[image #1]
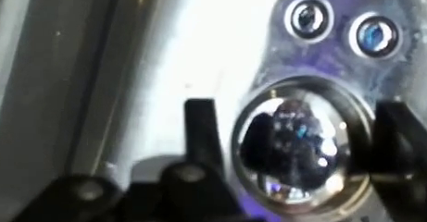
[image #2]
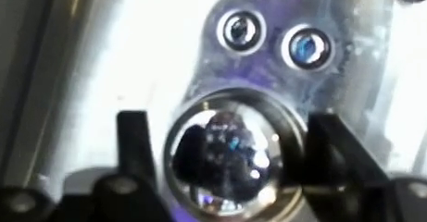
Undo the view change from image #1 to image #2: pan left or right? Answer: left
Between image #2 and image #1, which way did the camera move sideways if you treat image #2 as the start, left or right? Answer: left
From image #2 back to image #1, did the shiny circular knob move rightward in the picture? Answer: yes
